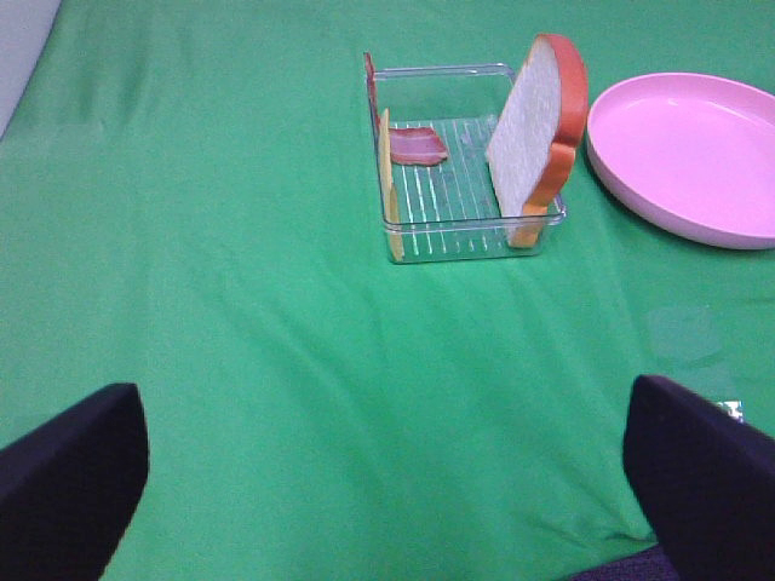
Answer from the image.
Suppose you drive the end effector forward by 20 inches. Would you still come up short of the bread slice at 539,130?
nope
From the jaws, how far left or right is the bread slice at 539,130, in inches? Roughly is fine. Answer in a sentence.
The lateral offset of the bread slice at 539,130 from the gripper fingertips is 4 inches right.
